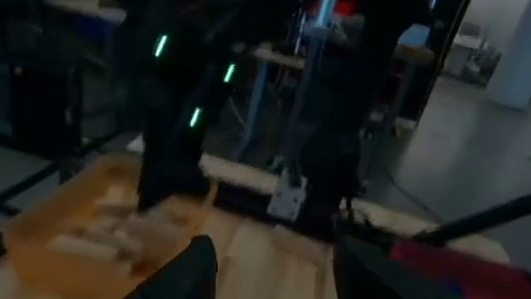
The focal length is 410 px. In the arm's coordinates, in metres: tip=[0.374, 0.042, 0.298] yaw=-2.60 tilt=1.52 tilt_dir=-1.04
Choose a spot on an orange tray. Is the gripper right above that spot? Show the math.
Orange tray: pixel (87, 279)
Where the gripper would land: below the picture
Gap right in the picture ≈ -0.129 m
Gap up in the picture ≈ 0.275 m
Picture right, in the arm's axes = (cos(yaw), sin(yaw)) = (cos(-2.60), sin(-2.60)) = (-0.857, -0.516)
Picture up, in the arm's axes = (-sin(yaw), cos(yaw)) = (0.516, -0.857)
Move = gap right × picture right + gap up × picture up = -0.129 × (-0.857, -0.516) + 0.275 × (0.516, -0.857) = (0.252, -0.169) m
Goal = tip + move = (0.374, 0.042) + (0.252, -0.169) = (0.626, -0.127) m
Length of the move = √(0.252² + (-0.169)²) = 0.303 m
Lined up (within 0.02 m)? 0.303 ≥ 0.02, so no
